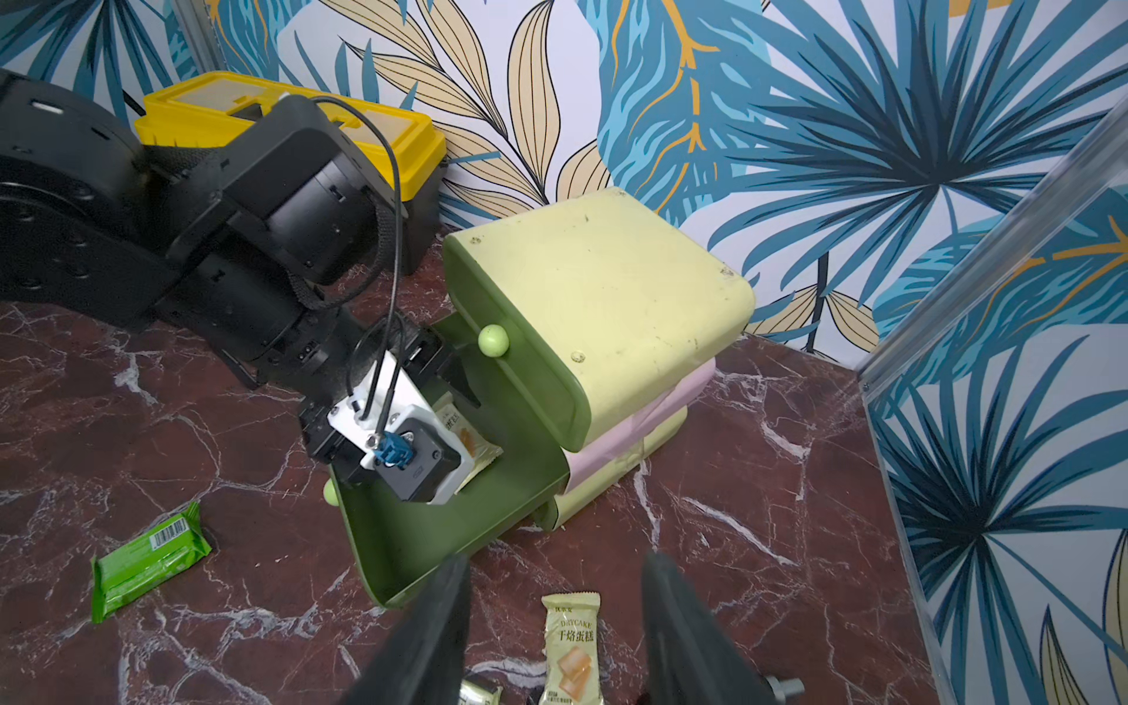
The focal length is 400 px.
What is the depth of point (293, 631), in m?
0.33
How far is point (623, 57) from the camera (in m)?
0.52
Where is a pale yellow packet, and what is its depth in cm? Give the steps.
Pixel: (573, 610)
Edge pixels: (546, 648), (597, 648)
Size in the image = 597 - 546 = 51 px
Real size: about 4.3 cm
Depth = focal length * real size / size in the image = 400 * 4.3 / 51 = 33.7 cm
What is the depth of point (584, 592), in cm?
37.9
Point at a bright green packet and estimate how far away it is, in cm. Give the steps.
Pixel: (166, 551)
Edge pixels: (132, 541), (159, 583)
Size in the image = sqrt((159 - 132)^2 + (583 - 541)^2) = 50 px
Real size: about 4.3 cm
Depth = focal length * real size / size in the image = 400 * 4.3 / 50 = 34.4 cm
